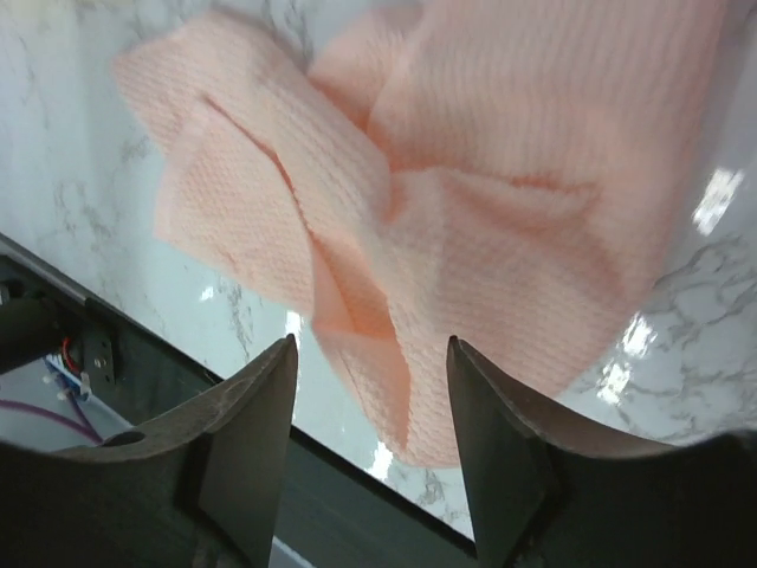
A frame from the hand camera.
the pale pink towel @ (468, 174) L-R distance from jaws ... right by 39mm
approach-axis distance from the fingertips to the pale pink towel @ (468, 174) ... 72mm
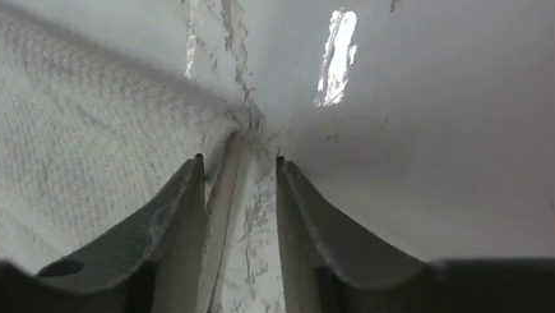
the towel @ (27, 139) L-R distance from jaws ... left by 91mm
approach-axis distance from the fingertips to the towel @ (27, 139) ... 46mm
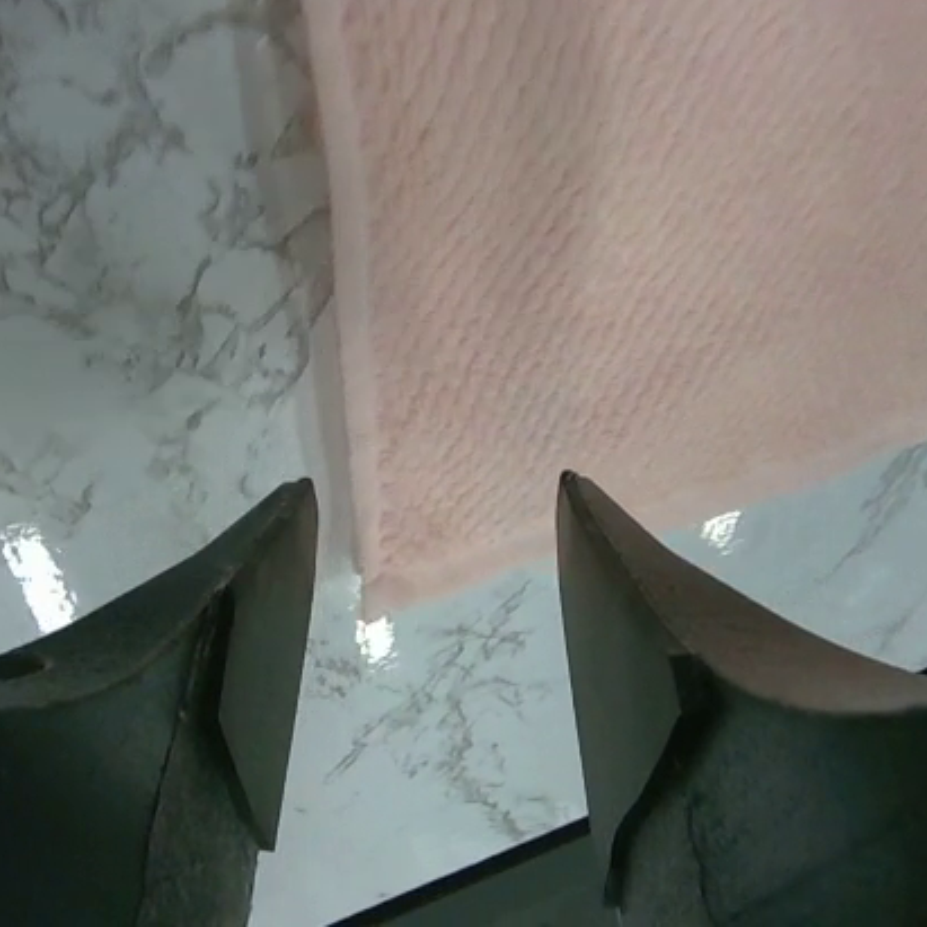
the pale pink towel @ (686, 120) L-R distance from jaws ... right by 51mm
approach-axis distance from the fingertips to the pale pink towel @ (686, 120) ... 75mm
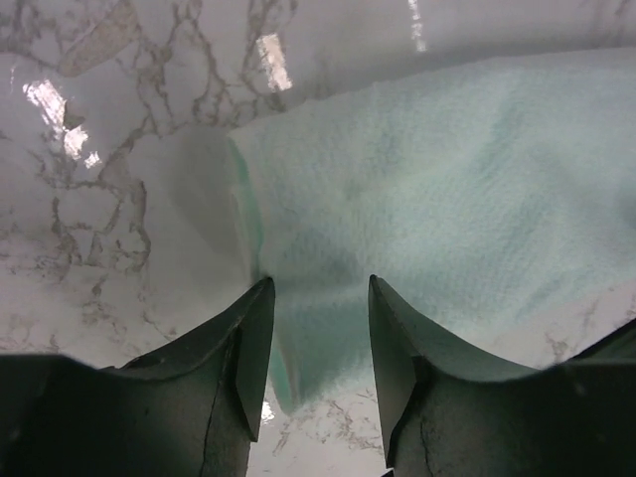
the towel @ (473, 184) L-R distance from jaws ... right by 67mm
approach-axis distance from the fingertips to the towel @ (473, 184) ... 45mm
